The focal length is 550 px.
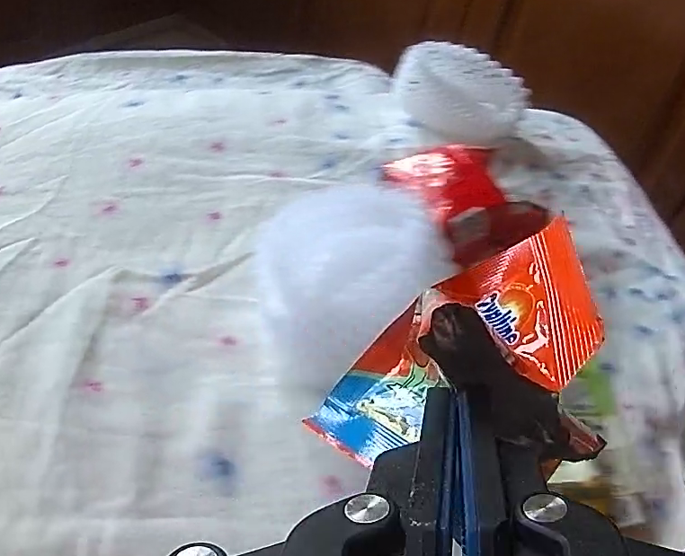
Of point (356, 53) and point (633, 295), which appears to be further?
point (356, 53)

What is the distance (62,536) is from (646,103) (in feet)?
2.637

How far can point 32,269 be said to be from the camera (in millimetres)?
239

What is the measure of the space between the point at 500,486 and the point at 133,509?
14.7 centimetres

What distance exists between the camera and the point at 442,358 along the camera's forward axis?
0.383 ft

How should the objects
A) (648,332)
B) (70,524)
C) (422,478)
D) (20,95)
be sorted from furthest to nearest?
(20,95), (648,332), (70,524), (422,478)

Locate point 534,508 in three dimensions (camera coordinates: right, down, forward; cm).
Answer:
(2.8, 3.5, 7.5)

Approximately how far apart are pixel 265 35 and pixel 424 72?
38.56 inches

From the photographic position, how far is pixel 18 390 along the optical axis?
0.652ft

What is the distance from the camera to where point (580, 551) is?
6.4 cm

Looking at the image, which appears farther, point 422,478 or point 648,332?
point 648,332

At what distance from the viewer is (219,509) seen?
0.182 m

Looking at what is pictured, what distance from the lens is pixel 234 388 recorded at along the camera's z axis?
0.710ft

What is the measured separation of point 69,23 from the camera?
1169 millimetres

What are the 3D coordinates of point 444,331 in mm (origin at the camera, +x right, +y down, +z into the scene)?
(22, 12, 118)

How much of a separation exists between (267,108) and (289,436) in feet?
0.731

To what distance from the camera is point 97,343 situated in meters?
0.219
